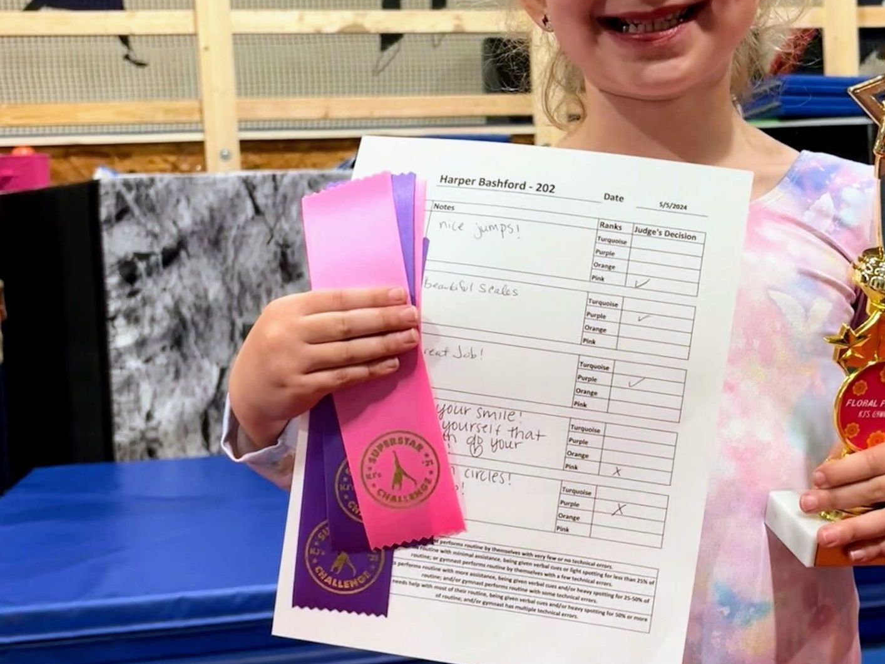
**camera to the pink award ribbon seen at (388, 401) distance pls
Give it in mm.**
856

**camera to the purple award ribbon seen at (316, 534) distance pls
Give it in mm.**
852

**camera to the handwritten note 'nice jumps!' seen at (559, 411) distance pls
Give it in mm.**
861

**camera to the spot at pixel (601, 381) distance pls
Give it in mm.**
862

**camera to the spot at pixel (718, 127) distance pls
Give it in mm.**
978

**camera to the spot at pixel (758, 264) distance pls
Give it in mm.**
926

